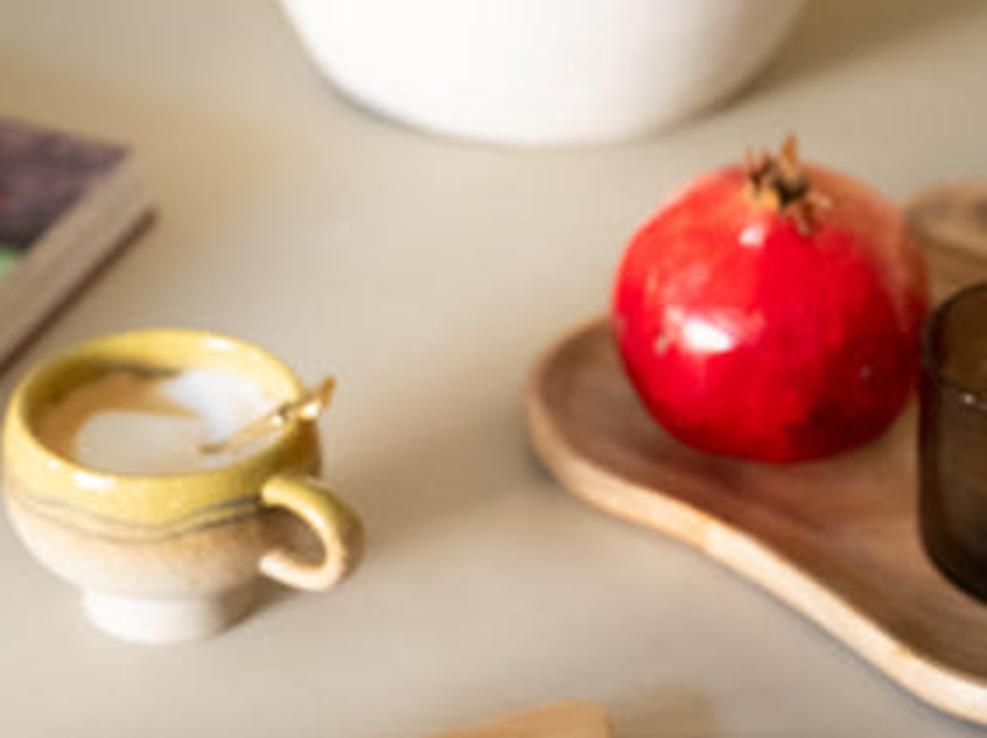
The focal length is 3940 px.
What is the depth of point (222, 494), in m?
1.231
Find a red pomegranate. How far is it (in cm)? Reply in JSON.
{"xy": [771, 313], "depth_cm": 129.3}
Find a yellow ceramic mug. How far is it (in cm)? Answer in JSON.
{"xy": [173, 480], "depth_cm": 122.5}
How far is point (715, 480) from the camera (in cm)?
132.9
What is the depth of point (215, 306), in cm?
146.7
